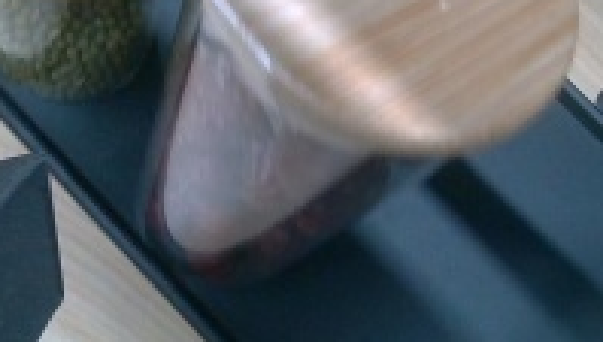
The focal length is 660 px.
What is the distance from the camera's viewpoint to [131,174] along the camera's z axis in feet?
0.89

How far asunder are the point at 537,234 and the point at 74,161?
213 mm

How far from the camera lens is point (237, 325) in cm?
26.5

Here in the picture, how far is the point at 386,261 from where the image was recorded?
29.0 cm

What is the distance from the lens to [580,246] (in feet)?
1.05

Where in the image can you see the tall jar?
[343, 52]

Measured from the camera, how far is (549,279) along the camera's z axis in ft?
1.02

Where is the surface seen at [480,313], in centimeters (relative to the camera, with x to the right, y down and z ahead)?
(7.9, 6.3, 29.6)

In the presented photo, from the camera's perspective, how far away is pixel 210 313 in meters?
0.26

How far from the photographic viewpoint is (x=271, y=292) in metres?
0.27

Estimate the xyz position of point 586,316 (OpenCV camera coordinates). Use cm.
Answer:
(13.2, 6.7, 31.1)

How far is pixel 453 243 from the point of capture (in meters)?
0.30
